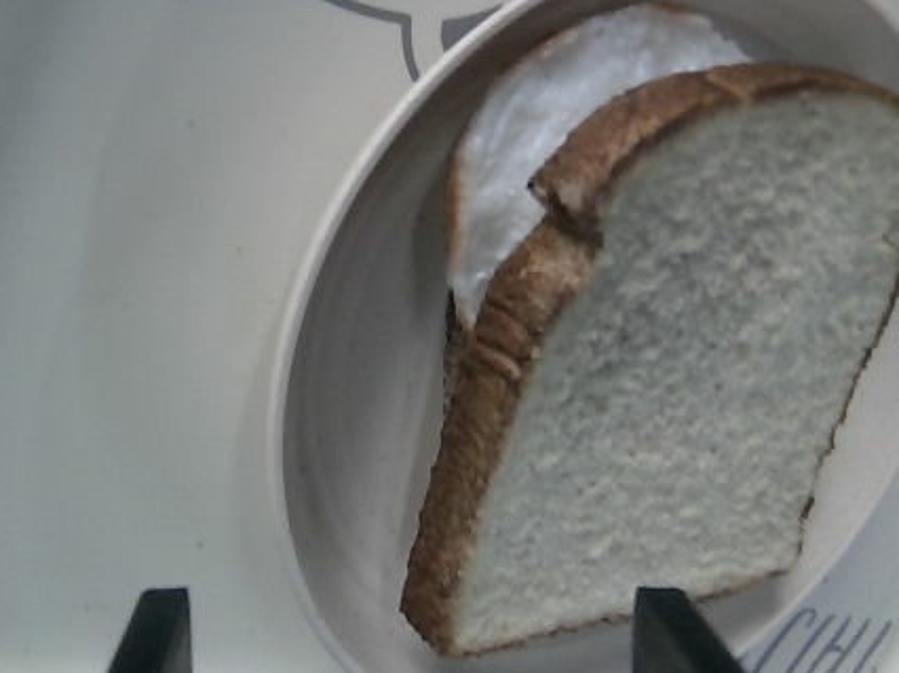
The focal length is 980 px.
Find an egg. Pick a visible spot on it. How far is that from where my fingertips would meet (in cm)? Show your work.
Where the fingertips would meet: at (406, 635), depth ≈ 16.0 cm
Egg: at (627, 47), depth ≈ 20.7 cm
Ahead = object depth − fingertip depth = 20.7 − 16.0 = 4.7 cm
Right of the fingertips ≈ 5.1 cm
Down from the fingertips ≈ -10.8 cm
Straight-line distance = √(ahead² + right² + down²) = √(4.7² + 5.1² + (-10.8)²) = 12.8 cm
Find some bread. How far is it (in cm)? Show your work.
Position in the image: (670, 344)
Opposite edges: (563, 629), (777, 67)
Span in the image = √((777 − 563)² + (629 − 67)²) = 601 px
Physical span ≈ 13.7 cm
Depth = focal length × physical span ÷ span in the image = 980 × 13.7 ÷ 601 = 22.3 cm
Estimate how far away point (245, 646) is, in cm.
24.1
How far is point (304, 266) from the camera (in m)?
0.217
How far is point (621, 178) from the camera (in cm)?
18.0
